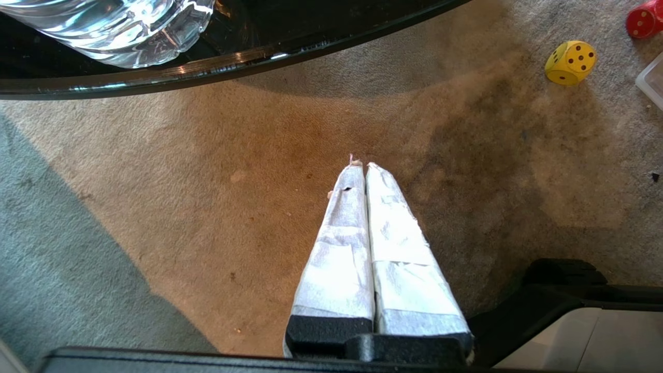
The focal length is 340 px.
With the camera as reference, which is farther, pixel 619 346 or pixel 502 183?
pixel 502 183

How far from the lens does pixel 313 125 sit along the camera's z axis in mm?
592

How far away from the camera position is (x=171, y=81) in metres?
0.147

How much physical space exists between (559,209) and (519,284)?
0.149 m

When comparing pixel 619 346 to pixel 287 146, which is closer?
pixel 619 346

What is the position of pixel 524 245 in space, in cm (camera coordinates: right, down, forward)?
(33.8, 9.1, 58.9)

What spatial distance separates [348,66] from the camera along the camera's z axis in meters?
0.589

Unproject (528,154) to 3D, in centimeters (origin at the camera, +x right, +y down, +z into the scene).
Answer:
(34.2, -6.9, 58.3)

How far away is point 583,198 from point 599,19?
31.1 cm

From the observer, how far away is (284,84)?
0.593 meters

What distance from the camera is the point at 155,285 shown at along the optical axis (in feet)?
1.979

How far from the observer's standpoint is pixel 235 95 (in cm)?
59.5

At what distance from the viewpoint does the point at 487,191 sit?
58.7cm

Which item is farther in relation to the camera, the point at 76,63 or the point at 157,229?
the point at 157,229

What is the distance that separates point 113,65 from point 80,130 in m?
0.598

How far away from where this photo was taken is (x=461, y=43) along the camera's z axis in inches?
22.94

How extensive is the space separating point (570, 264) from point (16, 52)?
64.1 cm

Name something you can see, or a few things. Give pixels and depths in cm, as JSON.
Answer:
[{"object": "yellow die", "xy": [569, 63], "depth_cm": 52.6}]
